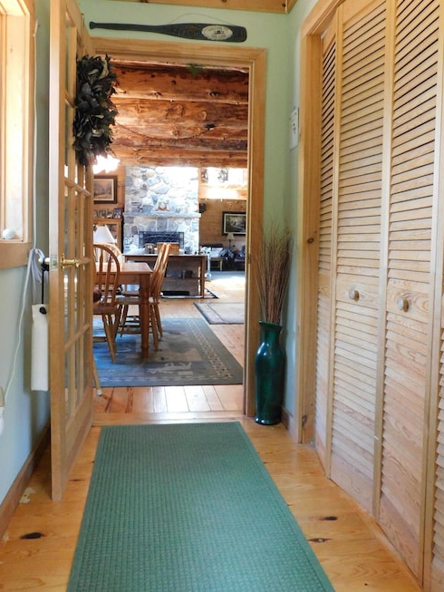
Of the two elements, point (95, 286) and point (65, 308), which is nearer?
point (65, 308)

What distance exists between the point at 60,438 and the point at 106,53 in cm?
199

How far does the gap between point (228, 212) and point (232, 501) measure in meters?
12.5

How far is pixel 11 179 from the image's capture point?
5.70 feet

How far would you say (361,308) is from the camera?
173 centimetres

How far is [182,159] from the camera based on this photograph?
862cm

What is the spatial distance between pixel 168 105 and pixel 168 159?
91.6 inches

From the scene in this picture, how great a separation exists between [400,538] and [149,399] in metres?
1.77

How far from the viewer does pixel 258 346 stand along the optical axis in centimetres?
270

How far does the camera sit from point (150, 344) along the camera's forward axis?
4.52 m

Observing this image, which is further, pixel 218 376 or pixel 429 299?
pixel 218 376

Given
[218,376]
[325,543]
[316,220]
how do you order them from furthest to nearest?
[218,376] > [316,220] > [325,543]

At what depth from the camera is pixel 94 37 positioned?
2.36 meters

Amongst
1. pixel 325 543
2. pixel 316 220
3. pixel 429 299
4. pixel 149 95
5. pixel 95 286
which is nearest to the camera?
pixel 429 299

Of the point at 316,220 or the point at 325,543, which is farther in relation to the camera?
the point at 316,220

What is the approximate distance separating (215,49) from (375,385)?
1.98 meters

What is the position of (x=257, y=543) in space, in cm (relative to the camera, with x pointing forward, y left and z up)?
(155, -12, -82)

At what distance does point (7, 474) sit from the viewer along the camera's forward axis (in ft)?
5.44

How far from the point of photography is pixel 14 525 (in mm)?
1633

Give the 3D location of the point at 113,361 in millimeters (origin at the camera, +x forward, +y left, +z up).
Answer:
(3799, 901, -538)

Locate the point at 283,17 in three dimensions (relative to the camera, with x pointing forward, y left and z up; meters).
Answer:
(2.50, -0.35, 1.59)

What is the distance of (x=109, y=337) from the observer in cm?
378

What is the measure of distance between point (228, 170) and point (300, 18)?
10094 millimetres
